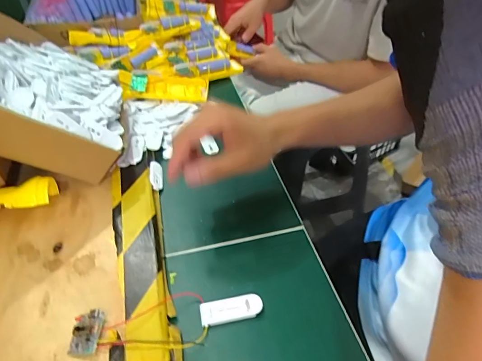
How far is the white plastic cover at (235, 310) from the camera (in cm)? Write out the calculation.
Opposite edges: (200, 316), (263, 303)
Real size ≈ 6.0 cm
Size in pixels = √((263 - 200)² + (316 - 303)²) = 64 px
Focal length ≈ 350 px
Depth = focal length × real size / size in pixels = 350 × 6.0 / 64 = 32.8 cm
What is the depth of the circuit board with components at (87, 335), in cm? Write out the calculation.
Opposite edges: (94, 308), (79, 356)
Real size ≈ 4.3 cm
Size in pixels = √((94 - 79)² + (356 - 308)²) = 50 px
Depth = focal length × real size / size in pixels = 350 × 4.3 / 50 = 30.1 cm
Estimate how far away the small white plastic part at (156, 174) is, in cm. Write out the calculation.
Opposite edges: (155, 161), (156, 191)
Real size ≈ 4.0 cm
Size in pixels = √((156 - 155)² + (191 - 161)²) = 30 px
Depth = focal length × real size / size in pixels = 350 × 4.0 / 30 = 46.7 cm
